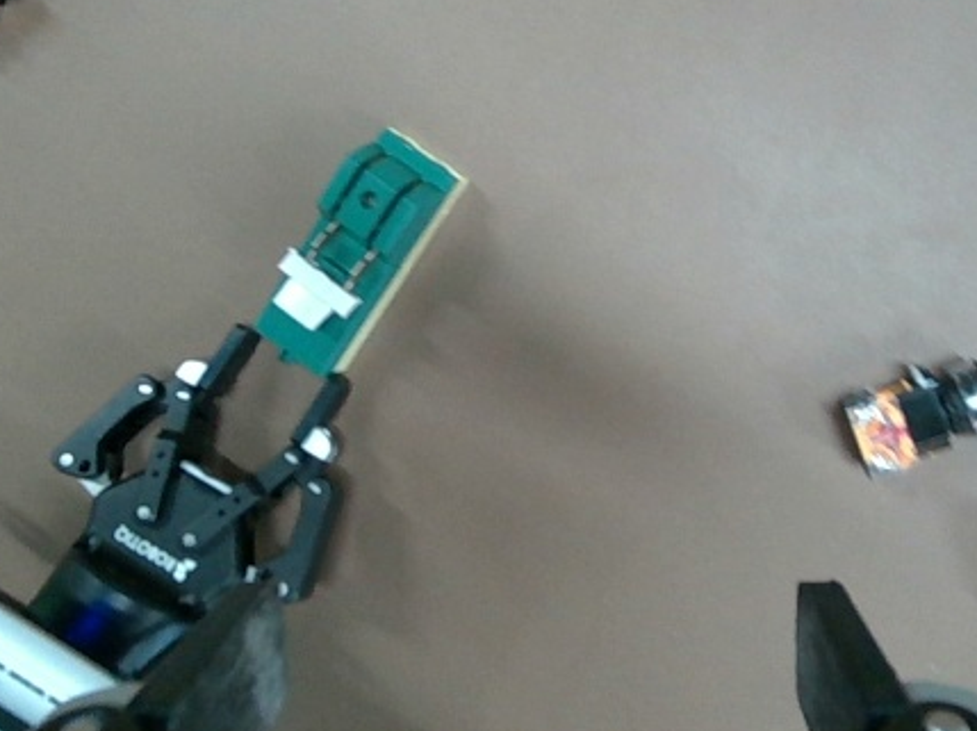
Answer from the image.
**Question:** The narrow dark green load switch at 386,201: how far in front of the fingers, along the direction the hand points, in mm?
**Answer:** 248 mm in the pointing direction.

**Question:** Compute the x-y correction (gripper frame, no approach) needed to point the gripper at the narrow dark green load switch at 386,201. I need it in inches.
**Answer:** You'd move 3.1 in to the left and 2.9 in up.

